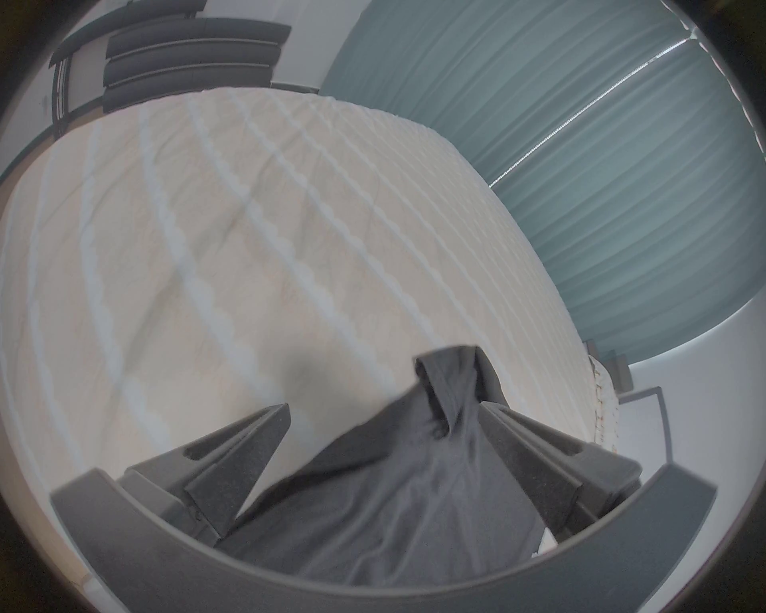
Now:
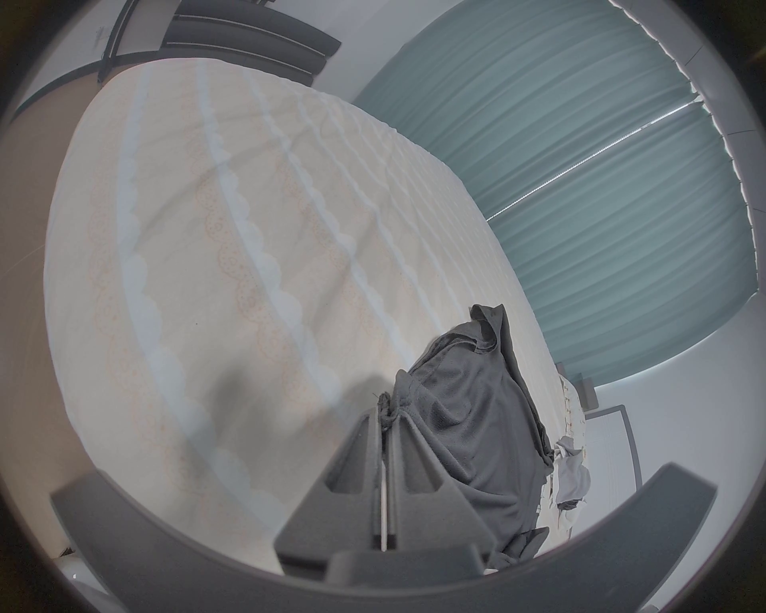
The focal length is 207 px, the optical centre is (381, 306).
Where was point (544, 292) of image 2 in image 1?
[565, 263]
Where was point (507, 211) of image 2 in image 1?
[513, 171]
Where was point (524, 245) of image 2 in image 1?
[539, 208]
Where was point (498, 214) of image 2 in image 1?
[504, 176]
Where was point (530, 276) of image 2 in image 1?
[548, 246]
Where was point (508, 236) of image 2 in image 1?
[519, 201]
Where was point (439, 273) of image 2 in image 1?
[332, 323]
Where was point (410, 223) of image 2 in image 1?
[279, 240]
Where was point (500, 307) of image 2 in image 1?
[472, 353]
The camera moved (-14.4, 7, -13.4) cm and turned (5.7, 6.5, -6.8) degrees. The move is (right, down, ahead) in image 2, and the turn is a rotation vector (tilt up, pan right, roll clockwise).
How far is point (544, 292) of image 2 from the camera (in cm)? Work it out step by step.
In image 1: (565, 263)
Lens distortion: too large to triangulate
Depth by eye ≈ 129.4 cm
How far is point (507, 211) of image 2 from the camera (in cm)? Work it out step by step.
In image 1: (513, 171)
Lens distortion: too large to triangulate
Depth by eye ≈ 124.9 cm
